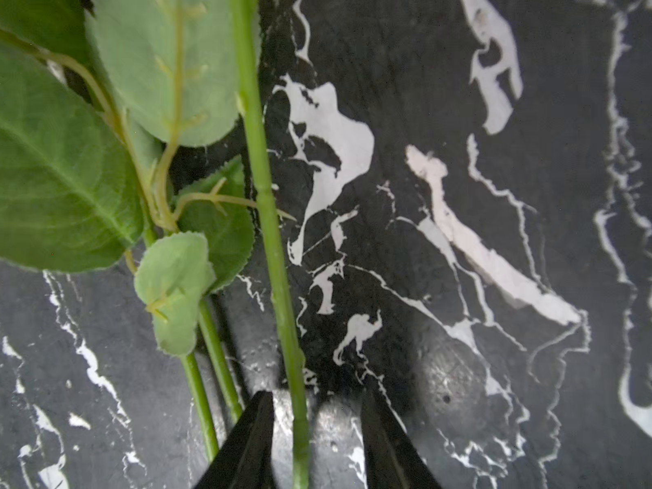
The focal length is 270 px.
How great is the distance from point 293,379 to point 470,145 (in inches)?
3.71

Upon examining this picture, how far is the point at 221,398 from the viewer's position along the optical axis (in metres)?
0.107

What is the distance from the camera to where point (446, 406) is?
0.097 metres

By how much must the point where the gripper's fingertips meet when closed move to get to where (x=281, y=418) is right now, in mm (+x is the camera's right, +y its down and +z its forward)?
(-15, 11, 10)

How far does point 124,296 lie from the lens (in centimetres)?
10.7

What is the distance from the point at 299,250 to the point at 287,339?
0.098ft

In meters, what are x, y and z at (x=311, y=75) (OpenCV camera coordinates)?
(-0.005, -0.052, 0.090)

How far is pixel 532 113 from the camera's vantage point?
8.4cm

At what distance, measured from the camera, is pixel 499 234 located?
3.51 inches

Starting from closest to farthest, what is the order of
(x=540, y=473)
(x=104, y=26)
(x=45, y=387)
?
(x=104, y=26) < (x=540, y=473) < (x=45, y=387)

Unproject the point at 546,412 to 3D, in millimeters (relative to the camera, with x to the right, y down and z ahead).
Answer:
(74, 53, 94)

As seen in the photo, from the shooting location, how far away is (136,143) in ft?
0.265

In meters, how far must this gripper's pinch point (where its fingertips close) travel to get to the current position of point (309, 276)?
0.041

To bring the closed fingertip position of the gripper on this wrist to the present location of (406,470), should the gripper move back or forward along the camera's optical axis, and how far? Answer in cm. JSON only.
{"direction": "back", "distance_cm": 3.1}

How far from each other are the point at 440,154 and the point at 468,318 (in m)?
0.051

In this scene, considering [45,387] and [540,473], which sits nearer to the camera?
[540,473]

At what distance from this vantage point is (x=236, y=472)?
5.9 cm

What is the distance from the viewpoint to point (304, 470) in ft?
0.338

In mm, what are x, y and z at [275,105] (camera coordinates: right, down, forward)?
(-17, -44, 93)

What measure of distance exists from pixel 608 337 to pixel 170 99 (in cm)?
14.7

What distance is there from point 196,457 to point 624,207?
0.568 ft

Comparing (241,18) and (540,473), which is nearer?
(241,18)

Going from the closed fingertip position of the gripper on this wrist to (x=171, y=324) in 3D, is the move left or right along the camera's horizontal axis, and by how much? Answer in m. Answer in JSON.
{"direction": "left", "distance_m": 0.045}

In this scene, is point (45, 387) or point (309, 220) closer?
point (309, 220)

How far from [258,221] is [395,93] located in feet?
0.197

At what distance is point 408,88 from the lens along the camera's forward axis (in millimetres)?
88

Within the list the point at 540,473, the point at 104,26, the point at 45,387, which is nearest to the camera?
the point at 104,26
